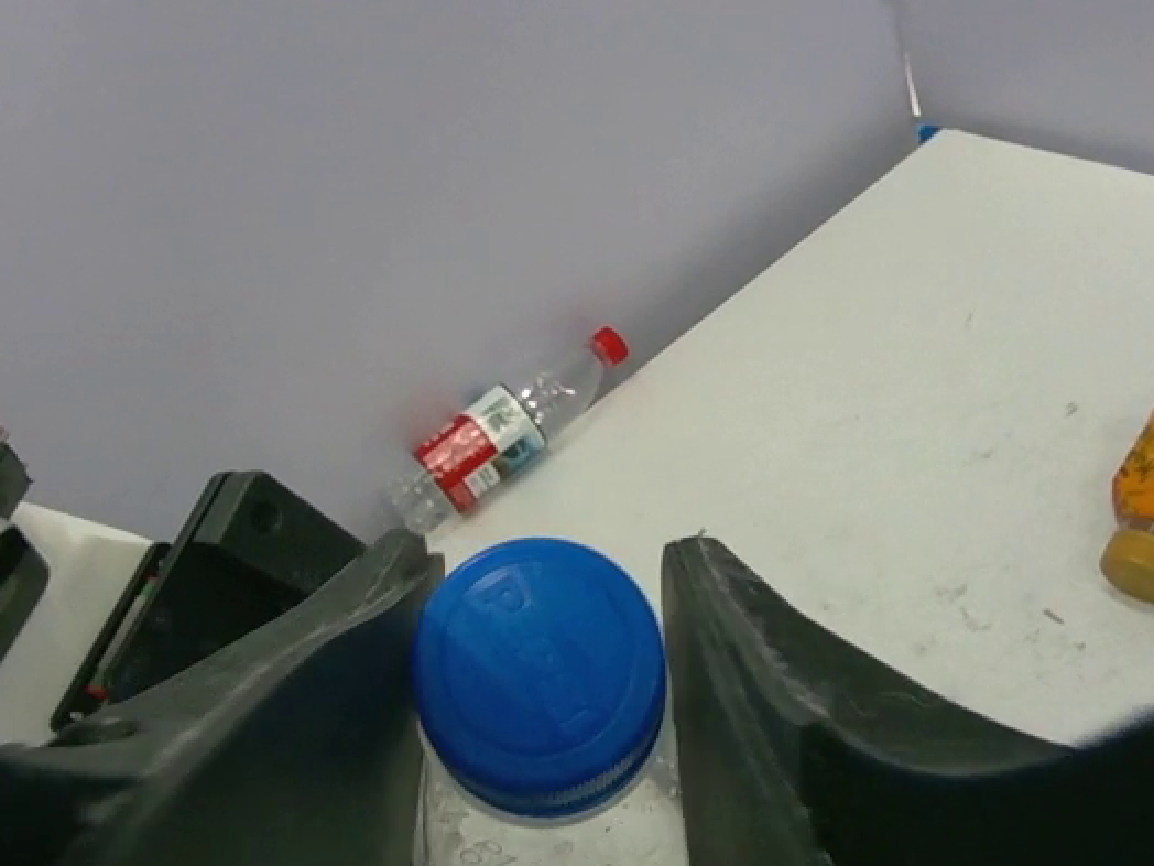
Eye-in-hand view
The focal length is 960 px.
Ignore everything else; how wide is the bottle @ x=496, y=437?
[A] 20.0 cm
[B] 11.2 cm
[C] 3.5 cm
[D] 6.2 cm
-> D
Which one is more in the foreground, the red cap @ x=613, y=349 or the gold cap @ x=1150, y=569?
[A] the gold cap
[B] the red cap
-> A
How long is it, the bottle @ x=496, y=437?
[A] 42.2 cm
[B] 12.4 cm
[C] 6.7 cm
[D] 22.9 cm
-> D
